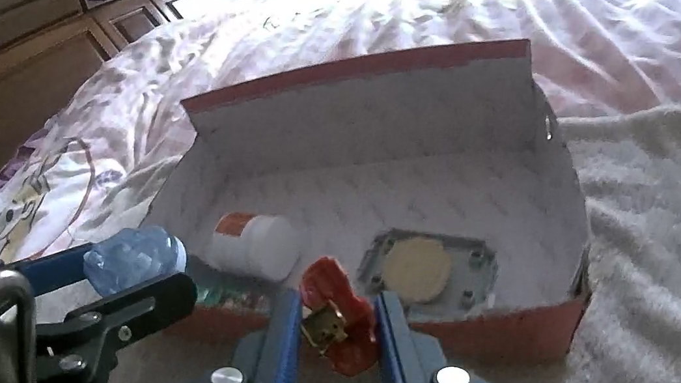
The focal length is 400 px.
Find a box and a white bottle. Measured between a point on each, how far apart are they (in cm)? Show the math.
Box: at (506, 333), depth ~ 14.8 cm
White bottle: at (256, 245), depth ~ 23.3 cm
Gap in the image plane ~ 12.1 cm
Depth gap = 23.3 - 14.8 = 8.5 cm
Distance = sqrt(gap in the image plane**2 + depth gap**2) = sqrt(12.1**2 + 8.5**2) = 14.8 cm
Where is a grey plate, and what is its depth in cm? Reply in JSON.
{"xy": [469, 278], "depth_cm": 17.8}
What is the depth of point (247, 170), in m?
0.357
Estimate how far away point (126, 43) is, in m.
1.050
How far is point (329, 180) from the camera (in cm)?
31.7
